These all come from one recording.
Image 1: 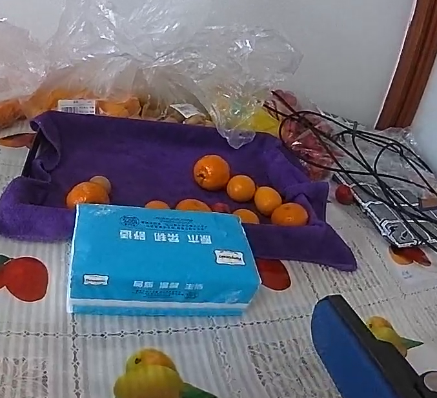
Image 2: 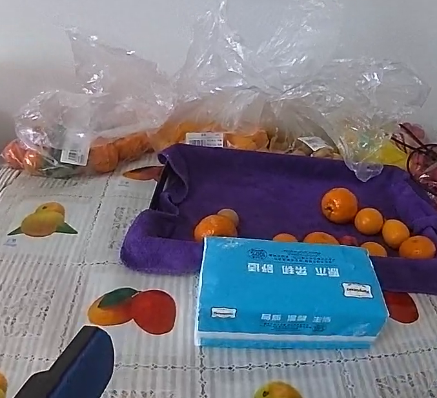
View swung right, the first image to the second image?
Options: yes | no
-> no
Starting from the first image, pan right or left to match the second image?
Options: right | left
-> left
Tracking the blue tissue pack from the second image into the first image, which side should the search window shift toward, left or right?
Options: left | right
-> left
